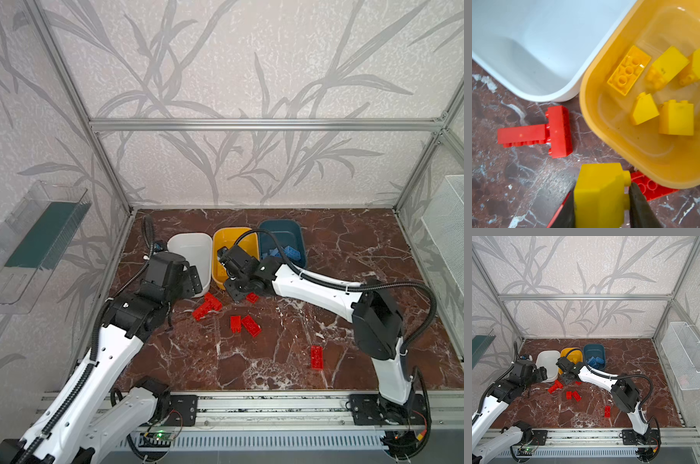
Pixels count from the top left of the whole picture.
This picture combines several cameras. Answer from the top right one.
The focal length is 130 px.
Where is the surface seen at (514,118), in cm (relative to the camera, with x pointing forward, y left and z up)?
(22.1, 11.0, -0.7)

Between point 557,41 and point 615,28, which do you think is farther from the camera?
point 557,41

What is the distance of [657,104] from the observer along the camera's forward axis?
184mm

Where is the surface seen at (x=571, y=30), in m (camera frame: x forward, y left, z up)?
(0.218, 0.022, 0.128)

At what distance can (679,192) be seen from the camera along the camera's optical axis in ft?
0.558

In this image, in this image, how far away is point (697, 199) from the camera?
16.5 cm

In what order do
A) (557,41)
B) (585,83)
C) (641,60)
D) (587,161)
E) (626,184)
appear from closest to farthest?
(626,184) < (585,83) < (641,60) < (587,161) < (557,41)

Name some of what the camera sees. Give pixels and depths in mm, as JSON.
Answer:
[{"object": "yellow tub", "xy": [639, 146], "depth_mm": 181}, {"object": "marble-patterned table", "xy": [476, 177], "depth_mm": 221}, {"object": "yellow brick", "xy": [600, 197], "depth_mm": 67}, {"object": "red brick", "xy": [649, 185], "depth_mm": 161}]

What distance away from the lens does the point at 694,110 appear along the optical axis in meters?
0.173

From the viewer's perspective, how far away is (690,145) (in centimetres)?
15.1

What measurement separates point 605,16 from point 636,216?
24.8 centimetres

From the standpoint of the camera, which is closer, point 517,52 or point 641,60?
point 641,60

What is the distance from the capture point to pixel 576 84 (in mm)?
145

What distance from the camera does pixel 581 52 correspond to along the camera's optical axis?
0.211m

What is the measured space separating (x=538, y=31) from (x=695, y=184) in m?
0.291

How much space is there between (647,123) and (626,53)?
0.349 ft

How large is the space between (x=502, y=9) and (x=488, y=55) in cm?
6.9

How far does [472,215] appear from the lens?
21.6cm
